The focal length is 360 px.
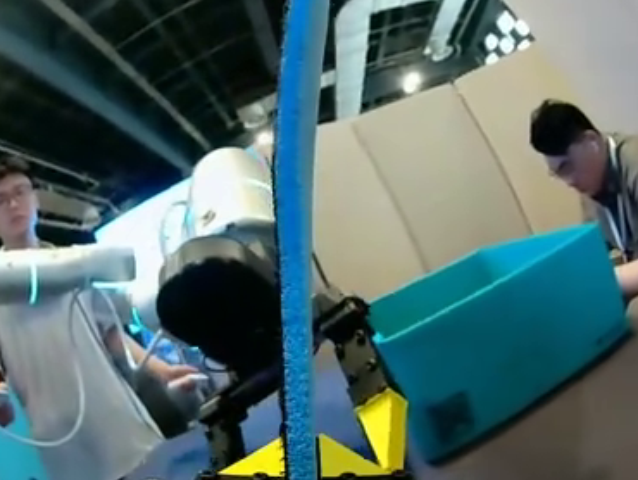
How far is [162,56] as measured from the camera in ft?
13.324

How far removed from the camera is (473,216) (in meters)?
2.214

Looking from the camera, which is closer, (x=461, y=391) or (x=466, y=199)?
(x=461, y=391)

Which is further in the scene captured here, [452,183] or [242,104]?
[242,104]

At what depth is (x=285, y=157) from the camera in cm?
7.2

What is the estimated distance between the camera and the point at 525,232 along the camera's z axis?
2.190 meters

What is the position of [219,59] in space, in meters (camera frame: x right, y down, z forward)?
(-1.371, -2.660, 4.672)

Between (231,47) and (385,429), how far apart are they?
538.5cm

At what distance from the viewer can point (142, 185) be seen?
5.480m

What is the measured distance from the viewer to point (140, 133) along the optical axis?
4607mm

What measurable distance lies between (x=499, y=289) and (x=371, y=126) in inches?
84.06

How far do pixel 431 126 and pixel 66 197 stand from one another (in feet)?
18.831

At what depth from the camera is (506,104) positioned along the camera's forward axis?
2186 mm

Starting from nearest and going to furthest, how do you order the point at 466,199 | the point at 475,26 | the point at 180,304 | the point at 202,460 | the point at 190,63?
the point at 180,304 < the point at 202,460 < the point at 466,199 < the point at 190,63 < the point at 475,26

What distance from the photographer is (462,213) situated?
221.9 cm

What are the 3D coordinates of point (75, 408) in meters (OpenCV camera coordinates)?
(-0.636, 0.407, 0.709)

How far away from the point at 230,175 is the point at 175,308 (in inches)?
7.27

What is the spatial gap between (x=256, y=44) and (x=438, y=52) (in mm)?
2845

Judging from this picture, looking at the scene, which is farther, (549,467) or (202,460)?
(202,460)

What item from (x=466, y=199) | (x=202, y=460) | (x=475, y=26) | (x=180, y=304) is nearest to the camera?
(x=180, y=304)

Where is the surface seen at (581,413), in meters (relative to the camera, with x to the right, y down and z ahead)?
(0.249, 0.146, 0.244)

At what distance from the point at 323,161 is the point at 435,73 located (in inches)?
166.55

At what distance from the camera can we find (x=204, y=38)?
414.9cm
